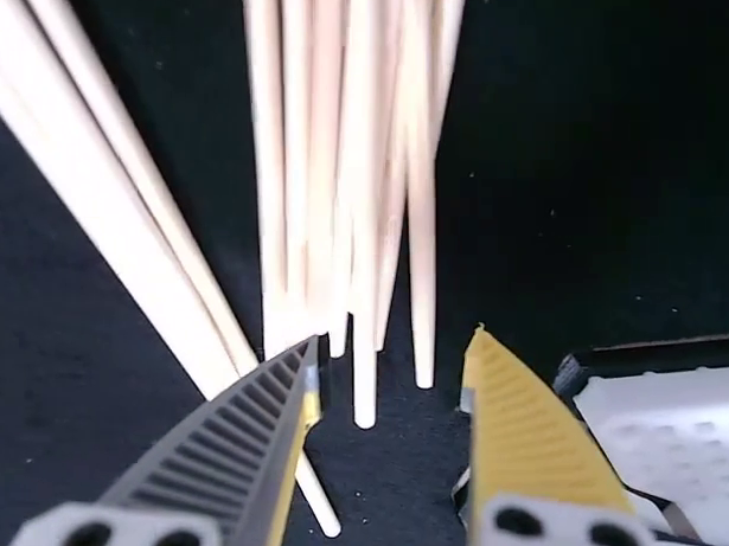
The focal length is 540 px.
Q1. Say the depth of the white perforated base plate @ (662,428).
A1. about 5.7 inches

Q2. Which is further into the scene, pixel (570,38) or pixel (695,296)?
A2. pixel (695,296)

Q3. Which is farther out, pixel (40,299) or pixel (304,361)?
A3. pixel (40,299)

